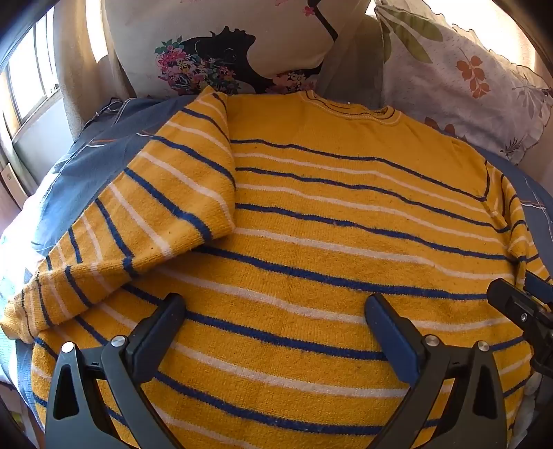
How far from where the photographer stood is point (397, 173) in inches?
6.48

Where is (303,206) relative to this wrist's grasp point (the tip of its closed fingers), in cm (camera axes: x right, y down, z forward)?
(1.9, -5.2, 1.1)

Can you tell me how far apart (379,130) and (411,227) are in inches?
5.47

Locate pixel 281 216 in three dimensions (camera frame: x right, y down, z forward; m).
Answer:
(0.004, -0.010, 0.137)

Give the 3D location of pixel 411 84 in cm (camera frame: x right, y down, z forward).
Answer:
(22.1, -24.0, 22.9)

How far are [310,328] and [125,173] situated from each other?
181mm

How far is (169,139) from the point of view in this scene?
151 mm

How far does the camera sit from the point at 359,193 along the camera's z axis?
0.489ft

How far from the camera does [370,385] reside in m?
0.072

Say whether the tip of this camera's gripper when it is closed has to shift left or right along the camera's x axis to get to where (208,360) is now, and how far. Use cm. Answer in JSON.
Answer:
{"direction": "left", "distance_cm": 3.1}

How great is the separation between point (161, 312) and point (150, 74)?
349 millimetres

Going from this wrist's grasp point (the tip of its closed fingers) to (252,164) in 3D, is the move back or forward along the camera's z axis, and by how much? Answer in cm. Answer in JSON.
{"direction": "forward", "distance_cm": 4.2}

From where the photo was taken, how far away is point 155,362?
0.212 feet

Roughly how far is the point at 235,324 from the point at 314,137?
0.179 m

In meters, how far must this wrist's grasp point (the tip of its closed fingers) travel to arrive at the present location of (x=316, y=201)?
0.064

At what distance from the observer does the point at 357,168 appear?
0.548 ft

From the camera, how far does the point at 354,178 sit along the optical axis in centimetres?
15.9

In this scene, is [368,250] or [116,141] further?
[116,141]

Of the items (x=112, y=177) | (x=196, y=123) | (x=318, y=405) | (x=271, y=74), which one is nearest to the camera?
(x=318, y=405)

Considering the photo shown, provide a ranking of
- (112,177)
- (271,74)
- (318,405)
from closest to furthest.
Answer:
1. (318,405)
2. (112,177)
3. (271,74)

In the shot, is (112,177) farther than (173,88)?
No

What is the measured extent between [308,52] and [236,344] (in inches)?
12.87

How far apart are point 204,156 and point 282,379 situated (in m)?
0.144

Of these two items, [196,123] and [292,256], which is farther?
[196,123]

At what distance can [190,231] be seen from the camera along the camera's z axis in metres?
0.100

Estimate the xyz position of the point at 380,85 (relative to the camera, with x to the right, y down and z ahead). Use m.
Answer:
(0.178, -0.249, 0.264)

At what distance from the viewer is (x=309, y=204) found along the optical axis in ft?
0.468
